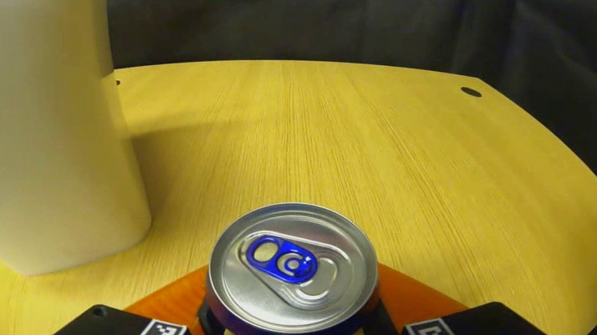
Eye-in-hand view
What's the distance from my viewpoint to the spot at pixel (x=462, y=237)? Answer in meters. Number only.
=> 0.200
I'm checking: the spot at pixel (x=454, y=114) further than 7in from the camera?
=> yes
